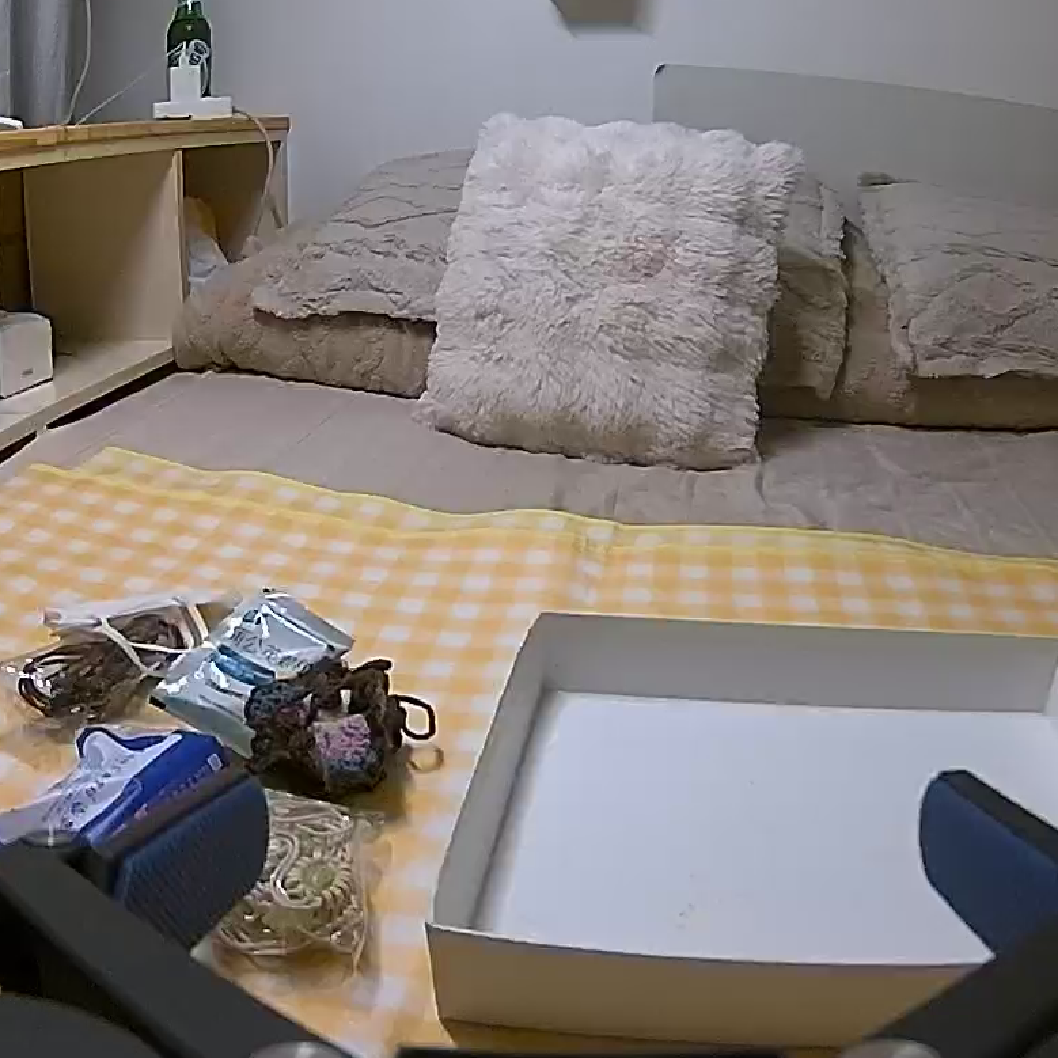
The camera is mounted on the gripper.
### Can you confirm whether the fluffy pillow located at <606, 294> is wider than 0.2m?
[A] No [B] Yes
[B] Yes

### From the camera's viewpoint, does the green bottle located at <190, 30> sit closer or farther than the yellow checked cloth located at <440, 594>?
[A] closer [B] farther
[B] farther

### Is the yellow checked cloth located at <440, 594> sitting left or right of the green bottle located at <190, 30> in the photo?
[A] right [B] left
[A] right

### Keeping the fluffy pillow located at <606, 294> where it is, which way must the yellow checked cloth located at <440, 594> be moved to reach it, right or left?
[A] left [B] right
[B] right

### On screen, must the green bottle located at <190, 30> move down or up to reach the yellow checked cloth located at <440, 594>?
[A] down [B] up
[A] down

